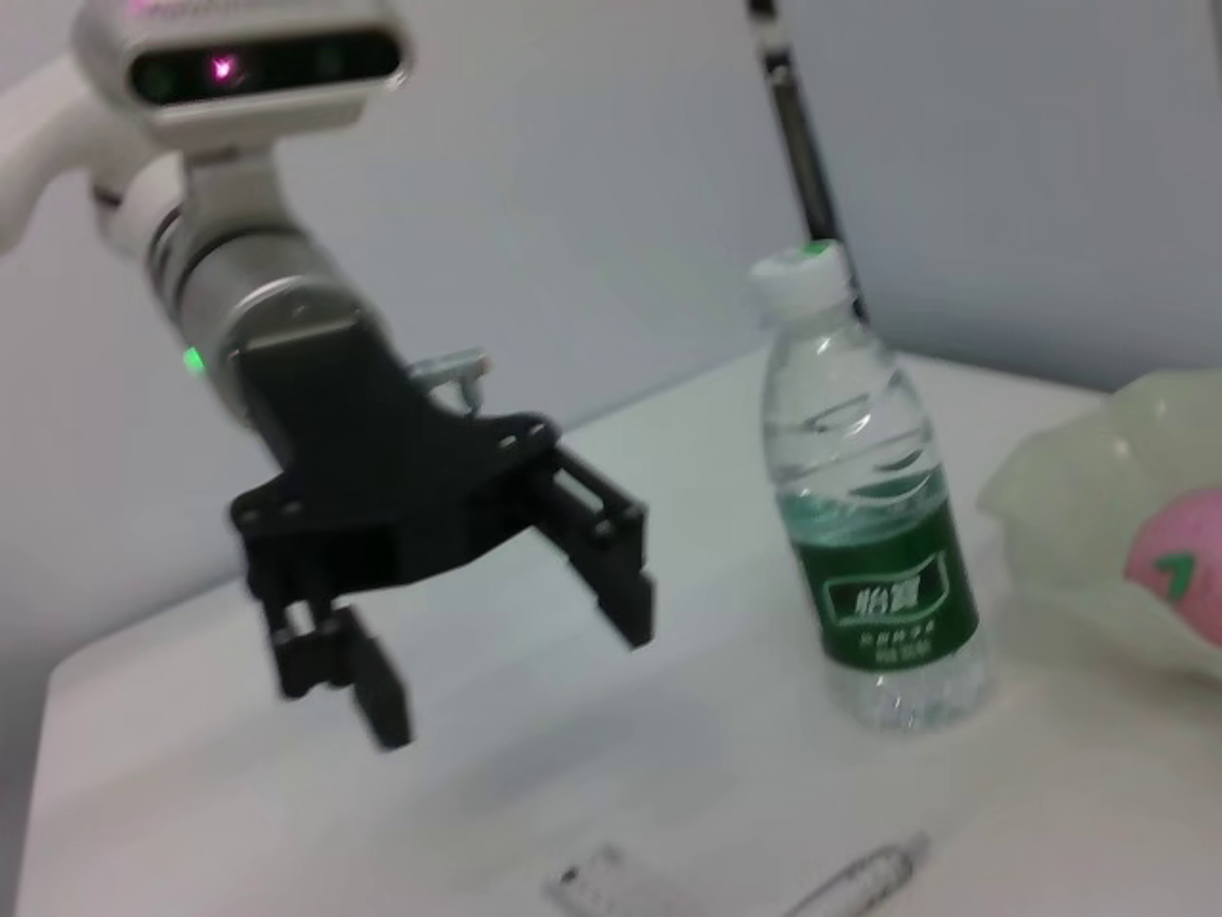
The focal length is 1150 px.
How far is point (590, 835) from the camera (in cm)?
42.8
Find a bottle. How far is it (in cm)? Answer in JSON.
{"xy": [850, 447], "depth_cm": 38.9}
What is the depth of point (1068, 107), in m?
0.620
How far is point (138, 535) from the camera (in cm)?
79.0
